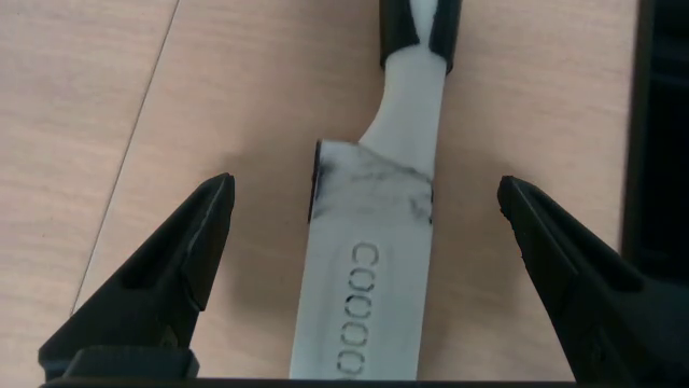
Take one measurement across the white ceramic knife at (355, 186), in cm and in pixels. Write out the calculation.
Physical span ≈ 4.0 cm
Opposite edges: (313, 181), (432, 196)
Span in the image = √((432 − 313)² + (196 − 181)²) = 120 px
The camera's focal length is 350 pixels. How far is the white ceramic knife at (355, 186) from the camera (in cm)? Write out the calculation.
Depth = focal length × physical span / span in the image = 350 × 4.0 / 120 = 11.7 cm
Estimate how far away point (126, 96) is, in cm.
13.9
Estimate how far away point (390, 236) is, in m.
0.115
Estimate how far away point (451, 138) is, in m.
0.138
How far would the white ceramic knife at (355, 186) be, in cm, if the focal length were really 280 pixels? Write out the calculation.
Depth = focal length × physical span / span in the image = 280 × 4.0 / 120 = 9.3 cm
